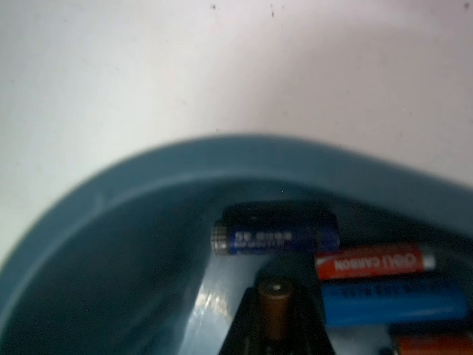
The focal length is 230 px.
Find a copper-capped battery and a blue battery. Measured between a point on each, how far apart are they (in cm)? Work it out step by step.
Copper-capped battery: at (275, 289), depth ~ 8.4 cm
Blue battery: at (416, 299), depth ~ 7.8 cm
Offset in the image plane ~ 4.9 cm
Depth offset = 8.4 - 7.8 = 0.6 cm
Distance = sqrt(offset in the image plane**2 + depth offset**2) = sqrt(4.9**2 + 0.6**2) = 4.9 cm
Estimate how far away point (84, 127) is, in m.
0.097
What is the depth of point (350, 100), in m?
0.086
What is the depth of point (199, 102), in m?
0.092
